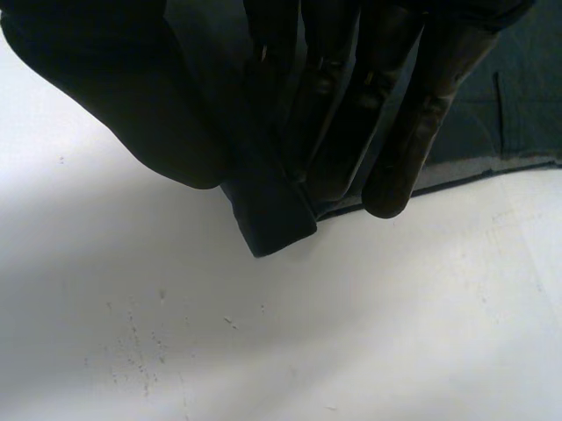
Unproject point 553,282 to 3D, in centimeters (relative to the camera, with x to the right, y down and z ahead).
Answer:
(18.0, 4.9, 22.3)

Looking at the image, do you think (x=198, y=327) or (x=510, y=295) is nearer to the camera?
(x=198, y=327)

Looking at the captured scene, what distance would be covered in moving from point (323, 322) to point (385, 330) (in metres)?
0.04

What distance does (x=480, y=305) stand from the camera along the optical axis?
20.0 centimetres

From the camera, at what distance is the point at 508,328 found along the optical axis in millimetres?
203

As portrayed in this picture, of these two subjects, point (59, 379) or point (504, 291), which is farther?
point (504, 291)

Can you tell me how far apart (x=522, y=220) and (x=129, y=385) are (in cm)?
24.8

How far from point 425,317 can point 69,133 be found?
7.78 inches

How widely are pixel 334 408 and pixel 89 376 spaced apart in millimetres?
109

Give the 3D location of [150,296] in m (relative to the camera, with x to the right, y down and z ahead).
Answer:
(-0.055, 0.038, 0.149)

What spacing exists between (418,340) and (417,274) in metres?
0.04

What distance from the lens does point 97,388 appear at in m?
0.14

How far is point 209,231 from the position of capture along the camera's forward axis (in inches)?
6.23

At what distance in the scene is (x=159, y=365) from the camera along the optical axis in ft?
0.48

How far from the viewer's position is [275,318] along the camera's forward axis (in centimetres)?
16.1

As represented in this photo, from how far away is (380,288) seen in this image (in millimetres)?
181

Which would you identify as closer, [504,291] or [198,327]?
[198,327]

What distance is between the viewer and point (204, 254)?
0.16 m

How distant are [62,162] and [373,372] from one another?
6.90 inches

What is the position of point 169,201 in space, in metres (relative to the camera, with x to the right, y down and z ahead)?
(-0.049, -0.003, 0.156)

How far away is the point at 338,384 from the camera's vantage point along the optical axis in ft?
0.54
